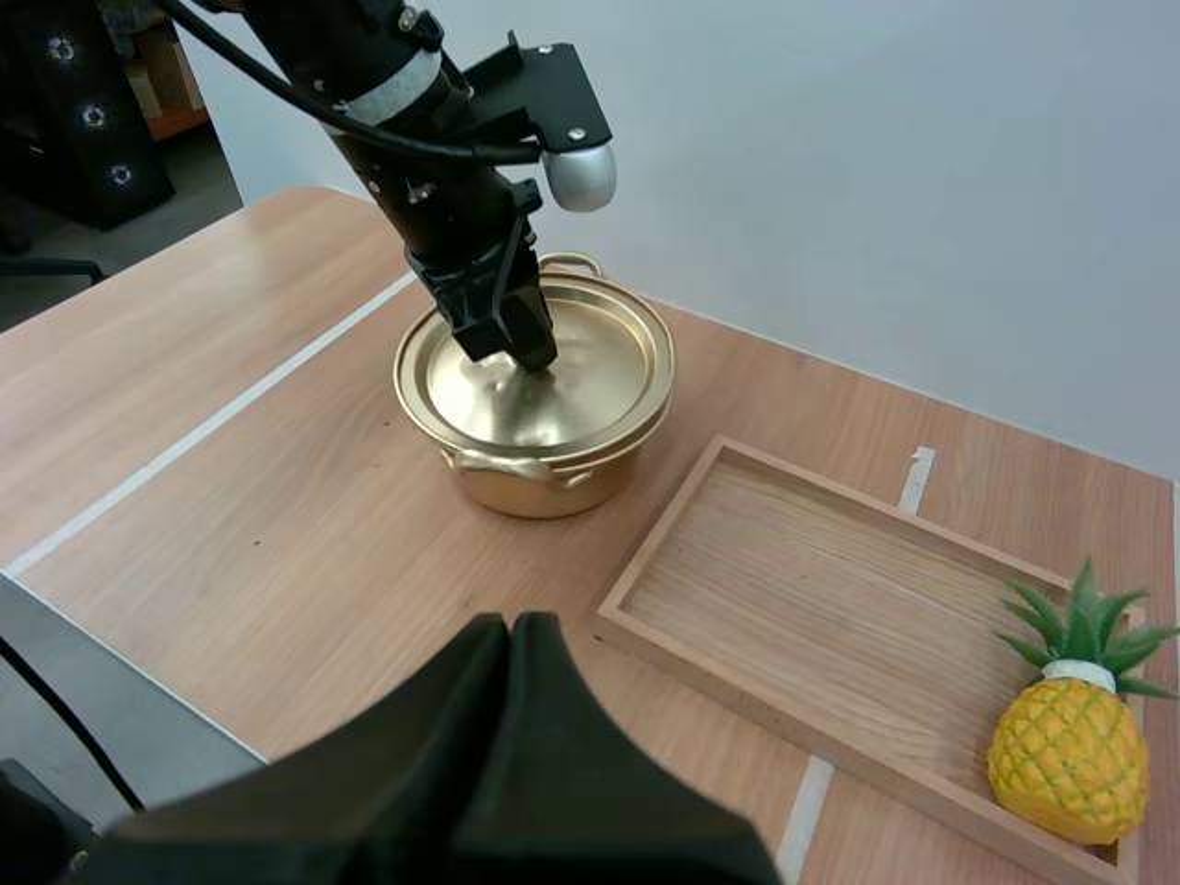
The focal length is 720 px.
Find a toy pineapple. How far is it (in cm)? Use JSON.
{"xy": [1066, 734], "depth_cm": 30.1}
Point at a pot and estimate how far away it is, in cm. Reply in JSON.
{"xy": [535, 408], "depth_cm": 41.6}
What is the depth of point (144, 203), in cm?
197.0
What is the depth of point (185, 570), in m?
0.42
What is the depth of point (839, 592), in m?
0.41
